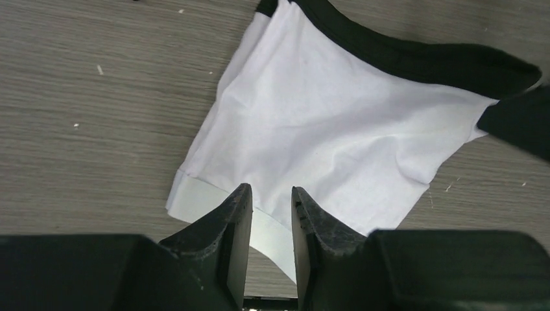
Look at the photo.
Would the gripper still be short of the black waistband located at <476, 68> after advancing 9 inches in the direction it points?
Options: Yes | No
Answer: No
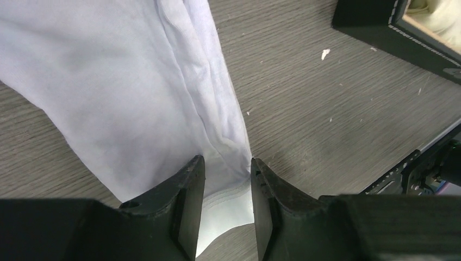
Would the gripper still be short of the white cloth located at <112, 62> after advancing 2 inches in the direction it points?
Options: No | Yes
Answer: No
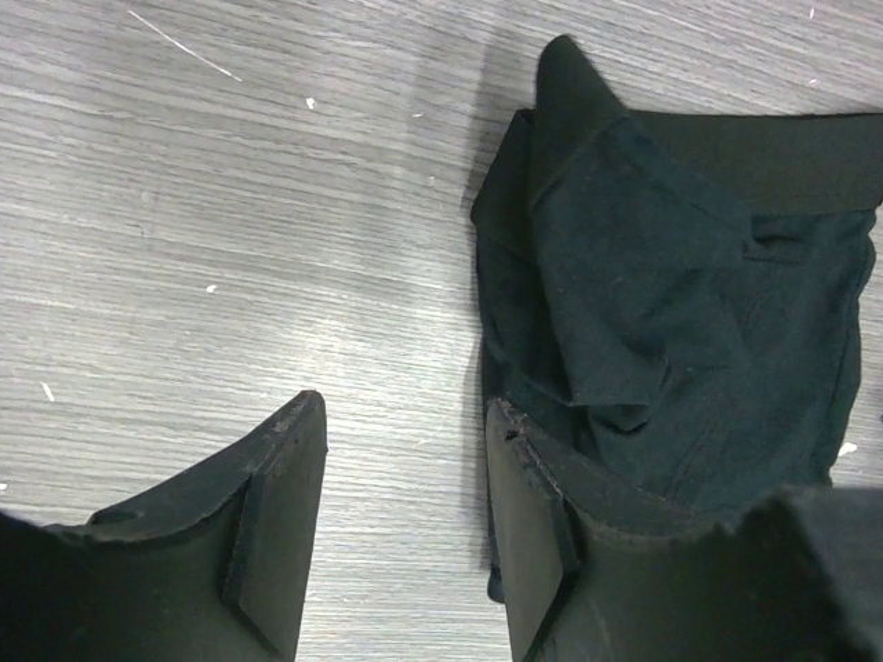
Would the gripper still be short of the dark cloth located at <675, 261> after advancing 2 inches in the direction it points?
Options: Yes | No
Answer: Yes
